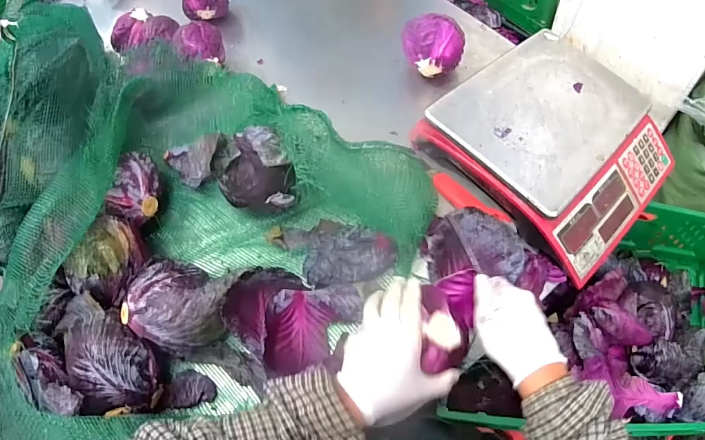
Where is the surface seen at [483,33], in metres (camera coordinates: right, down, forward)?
(0.255, -0.372, 0.756)

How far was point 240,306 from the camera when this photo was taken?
0.52m

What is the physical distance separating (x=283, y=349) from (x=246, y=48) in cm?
60.6

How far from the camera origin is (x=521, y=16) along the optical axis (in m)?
1.19

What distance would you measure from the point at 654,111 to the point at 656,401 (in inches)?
36.95

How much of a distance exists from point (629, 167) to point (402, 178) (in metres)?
0.33

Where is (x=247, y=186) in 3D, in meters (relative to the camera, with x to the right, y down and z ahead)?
(-0.136, -0.043, 0.536)

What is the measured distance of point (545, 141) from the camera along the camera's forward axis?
493 mm

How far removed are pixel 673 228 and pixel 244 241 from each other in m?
0.79

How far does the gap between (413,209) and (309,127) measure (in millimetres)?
175

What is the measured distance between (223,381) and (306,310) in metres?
0.15

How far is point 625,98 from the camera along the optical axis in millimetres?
522

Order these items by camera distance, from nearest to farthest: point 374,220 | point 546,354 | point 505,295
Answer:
1. point 546,354
2. point 505,295
3. point 374,220

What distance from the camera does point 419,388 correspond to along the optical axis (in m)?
0.37

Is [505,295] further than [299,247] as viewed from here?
No

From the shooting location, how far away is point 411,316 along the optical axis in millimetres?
397

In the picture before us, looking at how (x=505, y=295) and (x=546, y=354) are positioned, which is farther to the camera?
(x=505, y=295)

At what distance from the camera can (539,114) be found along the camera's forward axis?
0.52 m

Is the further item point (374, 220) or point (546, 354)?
point (374, 220)

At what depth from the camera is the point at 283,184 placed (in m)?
0.55

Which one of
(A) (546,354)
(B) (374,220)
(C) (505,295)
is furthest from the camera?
(B) (374,220)

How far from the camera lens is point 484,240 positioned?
1.741ft

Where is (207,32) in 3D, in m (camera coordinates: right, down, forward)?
(-0.277, -0.345, 0.702)
